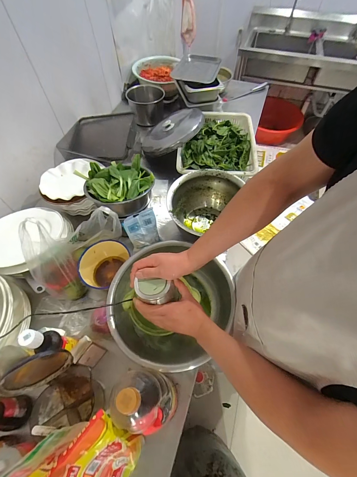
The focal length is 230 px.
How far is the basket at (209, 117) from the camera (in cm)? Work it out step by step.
Edges: (177, 150), (256, 150)
Physical size ≈ 31.4 cm
Apparent size = 256 - 177 = 79 px
Distance from the camera = focal length × physical size / apparent size = 230 × 31.4 / 79 = 91.4 cm
